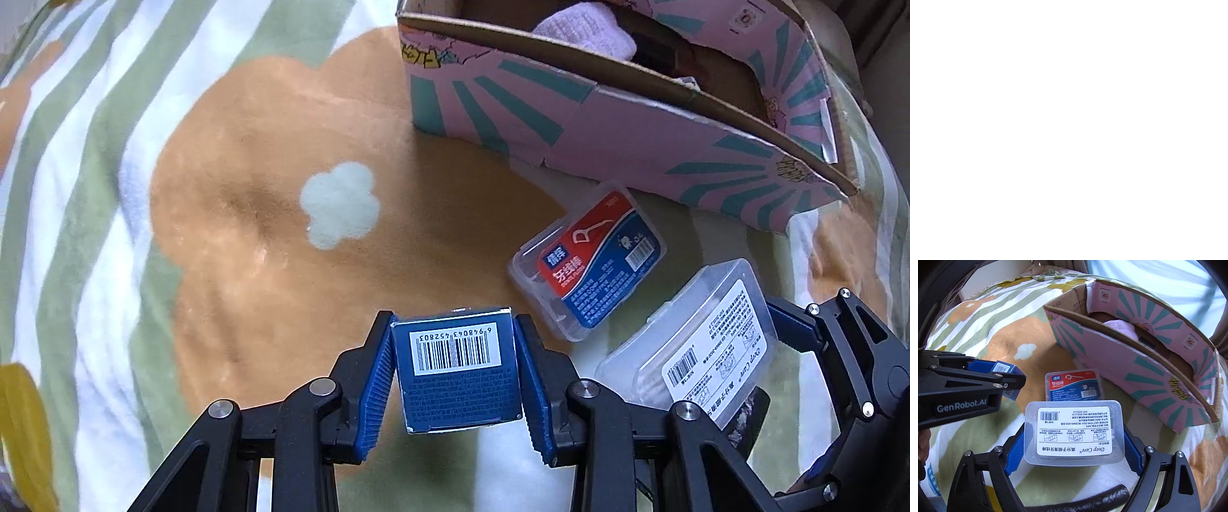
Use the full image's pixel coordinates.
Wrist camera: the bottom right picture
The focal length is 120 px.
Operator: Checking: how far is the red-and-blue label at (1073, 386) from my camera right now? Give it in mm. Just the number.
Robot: 155
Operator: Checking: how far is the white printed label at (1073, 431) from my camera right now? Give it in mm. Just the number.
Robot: 87
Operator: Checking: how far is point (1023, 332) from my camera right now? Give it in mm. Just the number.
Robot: 235
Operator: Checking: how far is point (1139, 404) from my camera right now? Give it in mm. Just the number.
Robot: 170
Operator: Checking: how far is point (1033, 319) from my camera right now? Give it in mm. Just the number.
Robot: 255
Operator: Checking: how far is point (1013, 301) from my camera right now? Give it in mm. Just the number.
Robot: 312
